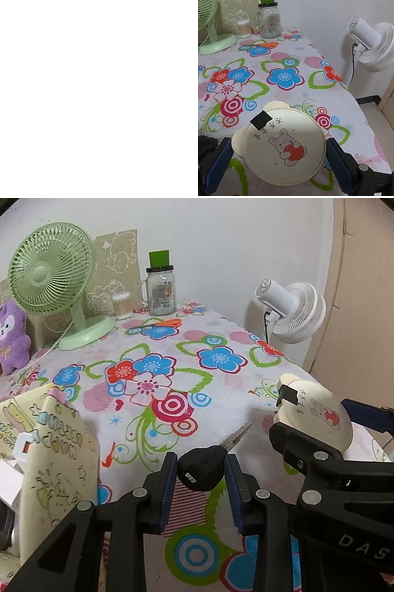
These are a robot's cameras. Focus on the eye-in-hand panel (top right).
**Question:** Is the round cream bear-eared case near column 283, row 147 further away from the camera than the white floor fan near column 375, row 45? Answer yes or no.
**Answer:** No

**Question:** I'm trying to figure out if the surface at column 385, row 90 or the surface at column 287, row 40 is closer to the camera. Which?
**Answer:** surface at column 287, row 40

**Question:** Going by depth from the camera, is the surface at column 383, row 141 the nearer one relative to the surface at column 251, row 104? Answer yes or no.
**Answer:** No

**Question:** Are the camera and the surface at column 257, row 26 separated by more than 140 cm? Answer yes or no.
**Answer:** No

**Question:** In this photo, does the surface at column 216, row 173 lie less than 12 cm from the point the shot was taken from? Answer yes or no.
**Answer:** Yes

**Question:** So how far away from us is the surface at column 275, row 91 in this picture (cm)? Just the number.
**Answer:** 26.3

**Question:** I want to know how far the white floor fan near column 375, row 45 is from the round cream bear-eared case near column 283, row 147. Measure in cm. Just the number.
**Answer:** 64.6

